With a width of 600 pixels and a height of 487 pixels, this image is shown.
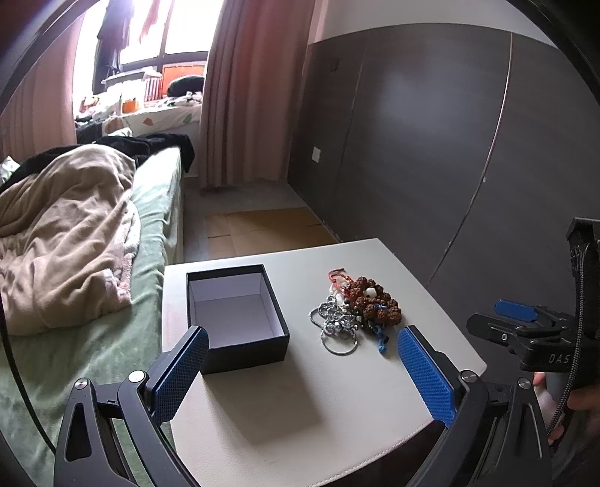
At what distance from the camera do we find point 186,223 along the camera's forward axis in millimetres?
1208

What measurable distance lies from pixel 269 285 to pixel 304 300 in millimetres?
82

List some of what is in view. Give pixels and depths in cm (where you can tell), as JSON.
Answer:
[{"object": "open black box", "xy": [235, 315], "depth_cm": 29.8}, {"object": "white table", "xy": [300, 393], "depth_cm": 22.9}, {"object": "brown bead bracelet", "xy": [377, 304]}, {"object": "ring", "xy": [336, 326]}, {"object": "dark wall", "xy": [431, 150], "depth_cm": 63.8}, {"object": "bed", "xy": [147, 250], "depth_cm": 38.3}]

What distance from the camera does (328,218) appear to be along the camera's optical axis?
4.405 feet

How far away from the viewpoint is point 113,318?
0.245m

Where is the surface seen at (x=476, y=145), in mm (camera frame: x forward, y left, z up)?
(476, -521, 340)

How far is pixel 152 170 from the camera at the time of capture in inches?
27.34

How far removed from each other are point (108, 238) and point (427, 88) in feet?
3.373

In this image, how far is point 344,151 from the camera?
108.9cm

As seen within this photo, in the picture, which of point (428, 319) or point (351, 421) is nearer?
point (351, 421)

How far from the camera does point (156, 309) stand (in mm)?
298

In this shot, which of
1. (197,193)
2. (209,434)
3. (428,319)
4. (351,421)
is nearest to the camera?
(209,434)

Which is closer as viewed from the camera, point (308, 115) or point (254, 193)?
point (308, 115)

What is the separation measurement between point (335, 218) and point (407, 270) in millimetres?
889

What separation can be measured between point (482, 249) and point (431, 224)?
8.56 inches

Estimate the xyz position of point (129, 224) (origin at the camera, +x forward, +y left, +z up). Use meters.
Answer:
(0.398, 0.376, 0.078)

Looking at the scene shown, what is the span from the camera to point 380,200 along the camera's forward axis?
3.039ft

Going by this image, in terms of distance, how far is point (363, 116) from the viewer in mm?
899
